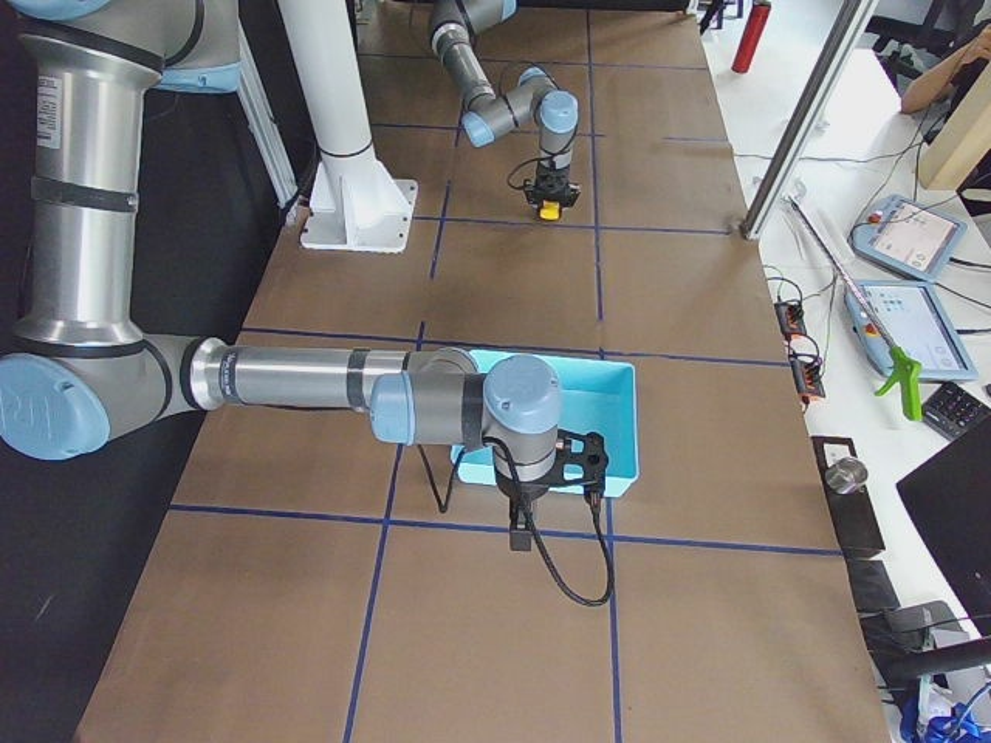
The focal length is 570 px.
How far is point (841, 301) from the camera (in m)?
1.451
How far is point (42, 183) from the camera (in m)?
0.550
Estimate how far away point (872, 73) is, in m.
2.100
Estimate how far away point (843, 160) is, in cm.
180.0
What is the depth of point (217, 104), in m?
1.249
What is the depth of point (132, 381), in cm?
62.3
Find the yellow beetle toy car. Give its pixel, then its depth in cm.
(550, 209), 145.8 cm
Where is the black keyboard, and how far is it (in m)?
(951, 410), 1.256 m
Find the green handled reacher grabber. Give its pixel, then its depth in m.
(906, 370), 1.233 m
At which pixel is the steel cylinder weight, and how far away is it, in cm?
(846, 475), 108.4 cm
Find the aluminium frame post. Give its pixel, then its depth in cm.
(792, 158), 124.5 cm
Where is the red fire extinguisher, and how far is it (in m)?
(753, 28), 1.989 m
